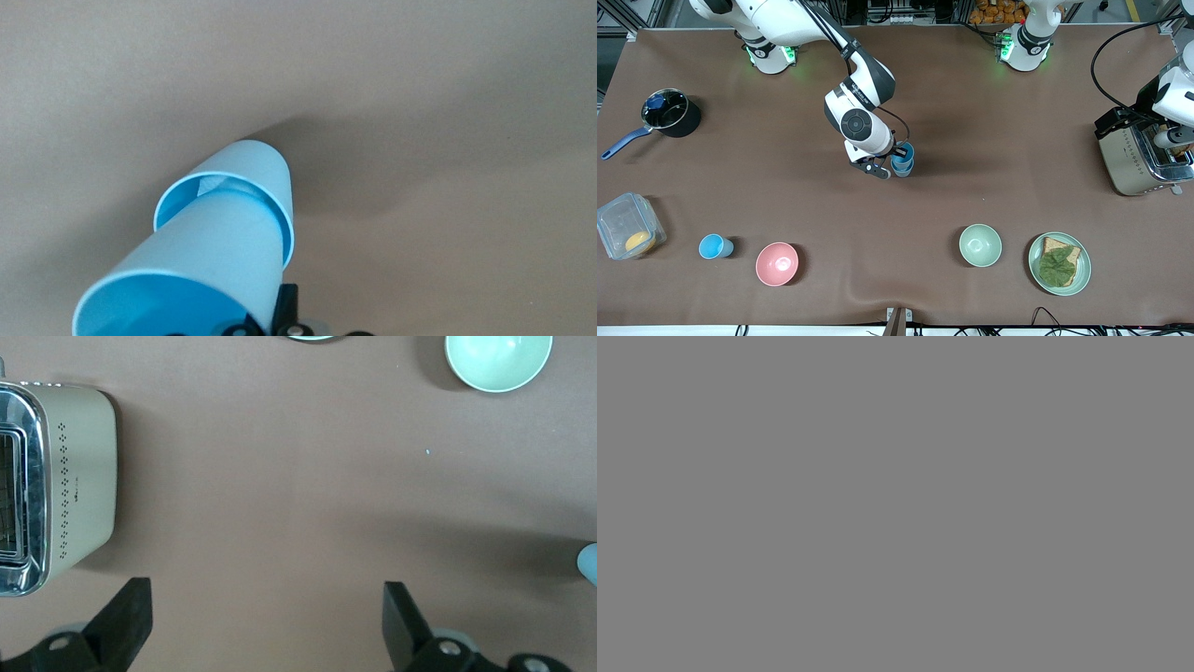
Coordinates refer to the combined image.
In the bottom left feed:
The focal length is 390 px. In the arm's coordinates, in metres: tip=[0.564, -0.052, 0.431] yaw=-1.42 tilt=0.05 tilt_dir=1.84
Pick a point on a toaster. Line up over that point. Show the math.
Toaster: at (37, 485)
Where the gripper would land: (301, 467)
Offset right in the picture ≈ -0.289 m
Offset up in the picture ≈ 0.006 m (measured in the arm's xy plane; from this camera angle, the point appears below the landing spot)
Picture right, in the arm's axes = (cos(yaw), sin(yaw)) = (cos(-1.42), sin(-1.42)) = (0.150, -0.989)
Picture up, in the arm's axes = (-sin(yaw), cos(yaw)) = (0.989, 0.150)
Move = offset right * picture right + offset up * picture up = -0.289 * (0.150, -0.989) + 0.006 * (0.989, 0.150) = (-0.037, 0.287) m
New position = tip + move = (0.564, -0.052) + (-0.037, 0.287) = (0.527, 0.235) m
Length of the move = sqrt((-0.037)^2 + 0.287^2) = 0.289 m
Already lined up (within 0.02 m)? 0.289 >= 0.02, so no
